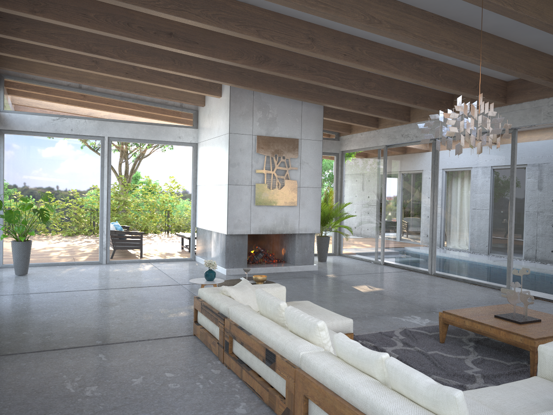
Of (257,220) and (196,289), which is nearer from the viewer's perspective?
(196,289)

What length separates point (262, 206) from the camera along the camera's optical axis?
368 inches

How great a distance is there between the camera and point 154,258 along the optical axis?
34.8 ft

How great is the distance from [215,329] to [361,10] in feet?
12.2

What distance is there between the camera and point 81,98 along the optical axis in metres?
9.87

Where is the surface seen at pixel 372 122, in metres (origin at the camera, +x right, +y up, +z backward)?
(2.20, 1.94, -10.98)

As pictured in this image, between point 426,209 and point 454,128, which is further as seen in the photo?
point 426,209

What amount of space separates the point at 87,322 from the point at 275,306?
9.23 feet

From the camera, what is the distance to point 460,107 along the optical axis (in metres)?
4.09

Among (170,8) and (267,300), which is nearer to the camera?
(267,300)

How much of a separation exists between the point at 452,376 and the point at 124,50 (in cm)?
654

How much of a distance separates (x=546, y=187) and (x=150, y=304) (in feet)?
33.3

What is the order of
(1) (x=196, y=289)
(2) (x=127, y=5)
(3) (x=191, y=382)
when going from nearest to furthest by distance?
(3) (x=191, y=382) < (2) (x=127, y=5) < (1) (x=196, y=289)

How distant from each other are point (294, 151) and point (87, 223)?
4.57 metres

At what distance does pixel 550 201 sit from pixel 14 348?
11.8 metres

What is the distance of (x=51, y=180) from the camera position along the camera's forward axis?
9.67 m

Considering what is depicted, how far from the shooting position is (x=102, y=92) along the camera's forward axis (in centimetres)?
1005

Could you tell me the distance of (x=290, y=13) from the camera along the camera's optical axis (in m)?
6.12

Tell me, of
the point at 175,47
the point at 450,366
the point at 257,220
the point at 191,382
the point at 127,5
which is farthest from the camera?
the point at 257,220

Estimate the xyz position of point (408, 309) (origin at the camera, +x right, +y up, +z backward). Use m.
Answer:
(1.81, -1.40, -6.57)

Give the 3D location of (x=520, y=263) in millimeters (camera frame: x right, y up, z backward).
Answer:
(5969, -1368, -11724)

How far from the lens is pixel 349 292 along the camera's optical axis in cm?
772

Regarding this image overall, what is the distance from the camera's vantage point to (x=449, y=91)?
7521 mm
